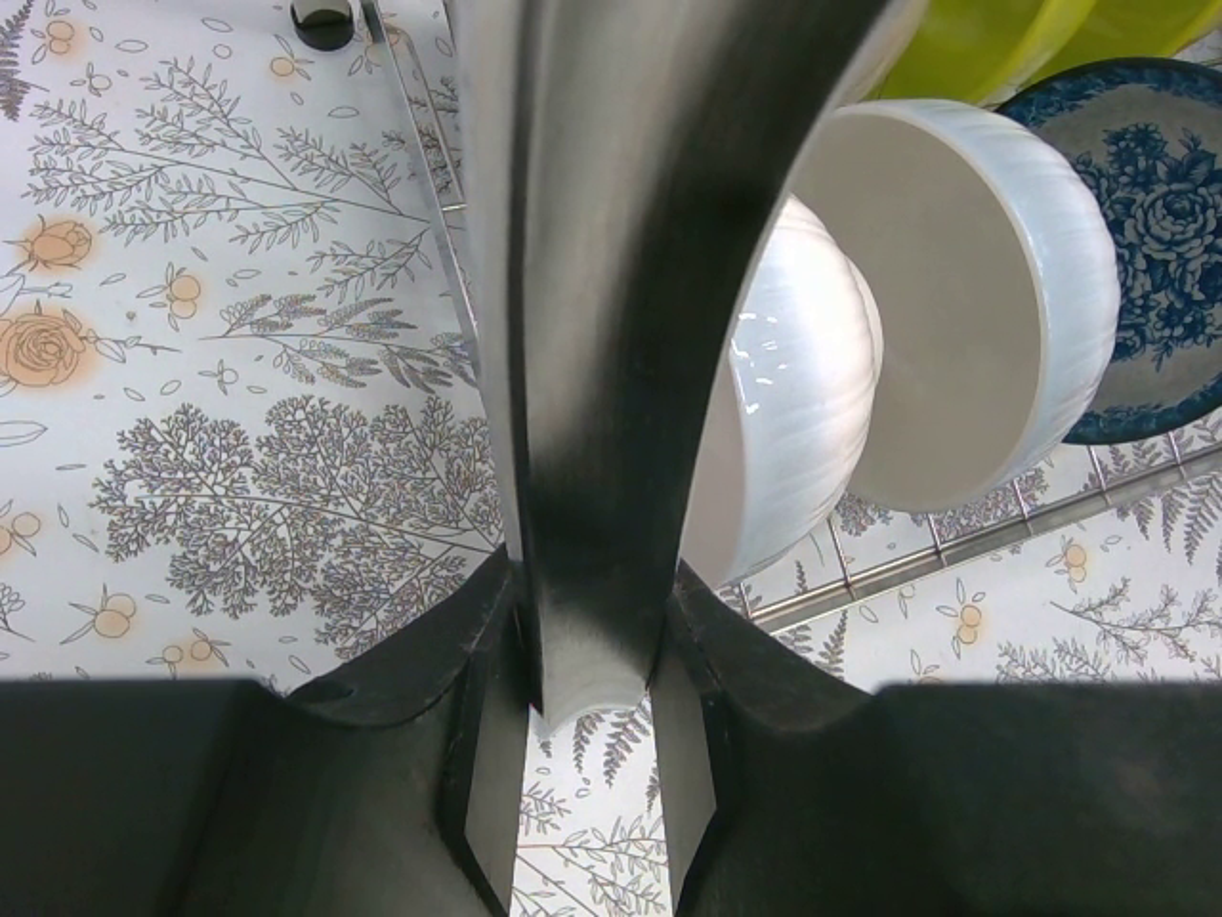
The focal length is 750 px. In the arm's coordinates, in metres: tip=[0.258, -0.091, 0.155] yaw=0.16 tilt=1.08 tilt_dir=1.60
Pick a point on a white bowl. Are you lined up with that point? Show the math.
White bowl: pixel (806, 383)
Spot straight below the gripper: (589, 556)
Gap right in the image ≈ 0.042 m
Gap up in the image ≈ 0.036 m
Image right, in the arm's axes = (cos(yaw), sin(yaw)) = (cos(0.16), sin(0.16)) = (0.987, 0.159)
Image up, in the arm's axes = (-sin(yaw), cos(yaw)) = (-0.159, 0.987)
Move = gap right * image right + gap up * image up = 0.042 * (0.987, 0.159) + 0.036 * (-0.159, 0.987) = (0.036, 0.042) m
Target = tip + move = (0.258, -0.091) + (0.036, 0.042) = (0.294, -0.049) m
Length of the move = sqrt(0.036^2 + 0.042^2) = 0.055 m
Lined up (within 0.02 m)? 0.055 >= 0.02, so no
